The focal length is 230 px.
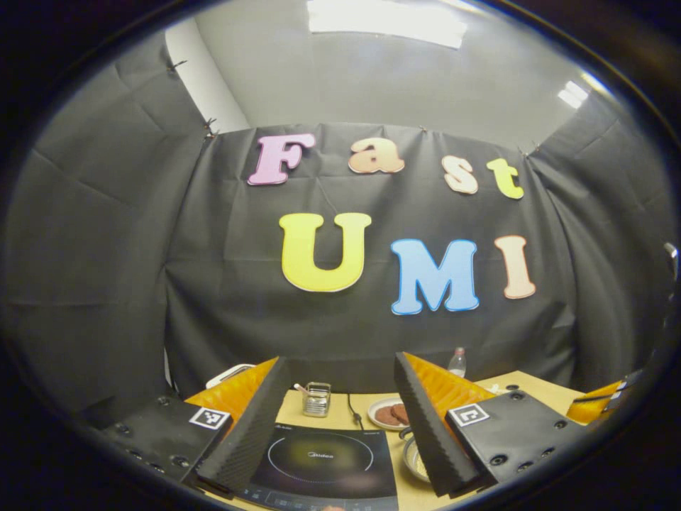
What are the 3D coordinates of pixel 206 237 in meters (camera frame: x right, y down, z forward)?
(-0.569, -0.090, 0.839)

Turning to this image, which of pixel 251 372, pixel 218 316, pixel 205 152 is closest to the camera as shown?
pixel 251 372

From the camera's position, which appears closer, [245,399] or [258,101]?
[245,399]

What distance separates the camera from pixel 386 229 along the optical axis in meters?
0.866

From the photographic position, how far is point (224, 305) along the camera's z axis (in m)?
0.768

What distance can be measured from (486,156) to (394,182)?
2.314 feet

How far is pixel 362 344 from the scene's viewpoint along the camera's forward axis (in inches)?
29.24

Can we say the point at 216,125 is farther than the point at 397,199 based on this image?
Yes

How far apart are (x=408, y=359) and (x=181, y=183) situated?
121.3cm

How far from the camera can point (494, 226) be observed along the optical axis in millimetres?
861

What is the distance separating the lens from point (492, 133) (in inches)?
68.98

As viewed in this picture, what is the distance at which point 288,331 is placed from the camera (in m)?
0.756

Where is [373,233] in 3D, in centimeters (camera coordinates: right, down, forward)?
(12.7, -9.4, 86.0)

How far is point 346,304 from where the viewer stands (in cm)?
78.4

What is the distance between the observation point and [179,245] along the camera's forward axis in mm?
809

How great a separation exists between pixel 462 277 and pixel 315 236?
60.3 cm

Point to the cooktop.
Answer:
(325,462)

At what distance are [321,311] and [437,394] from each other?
0.721 m
